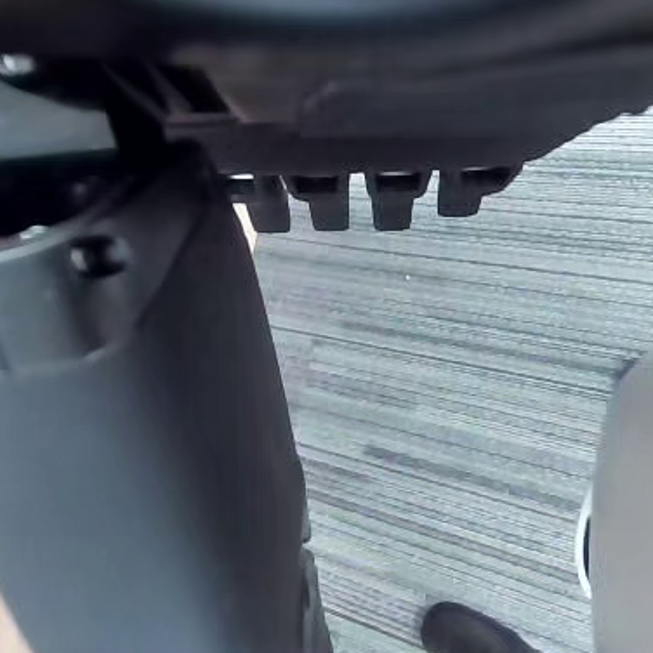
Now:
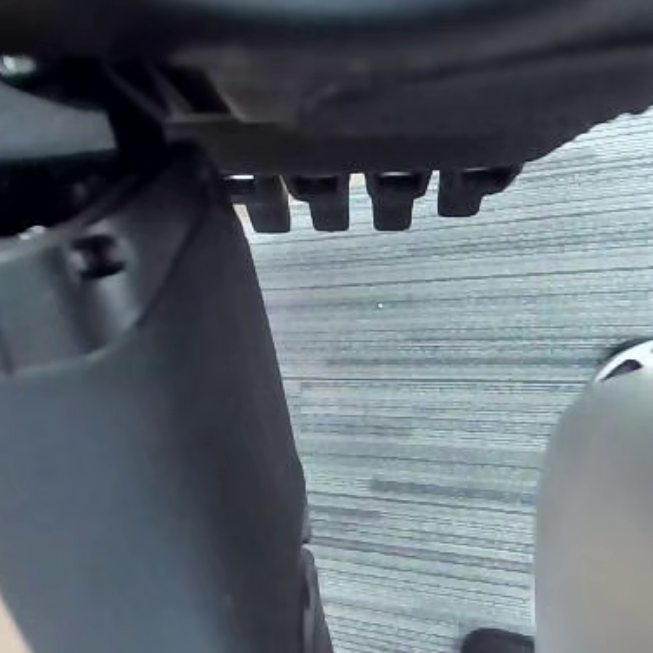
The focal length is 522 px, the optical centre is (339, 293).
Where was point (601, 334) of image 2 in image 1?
[624, 346]
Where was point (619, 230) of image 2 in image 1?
out of view
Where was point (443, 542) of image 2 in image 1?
[425, 516]
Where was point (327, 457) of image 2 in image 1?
[326, 415]
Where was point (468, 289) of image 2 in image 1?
[498, 276]
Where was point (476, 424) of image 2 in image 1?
[480, 411]
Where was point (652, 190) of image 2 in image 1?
out of view
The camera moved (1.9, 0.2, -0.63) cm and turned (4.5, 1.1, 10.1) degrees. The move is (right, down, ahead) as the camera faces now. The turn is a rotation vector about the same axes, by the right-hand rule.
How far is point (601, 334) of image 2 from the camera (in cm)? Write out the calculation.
Match in image 1: (624, 346)
Lens distortion: small
Corrected for the turn = (624, 346) rotated by (-4.5, -1.1, -10.1) degrees = (622, 337)
Disparity in x = 622 − 601 = 21 px
Pixels from centre = 622 − 339 = 283 px
Depth = (focal length × move right − pixels from centre × move ahead) / disparity = (522 × 1.9 − 283 × (-0.63)) / 21 = (991.8 − (-178.29)) / 21 = 1170.09 / 21 = 55.7 cm
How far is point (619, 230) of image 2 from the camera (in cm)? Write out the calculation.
Match in image 1: out of view, so can't triangulate
Depth ≈ 56.5 cm
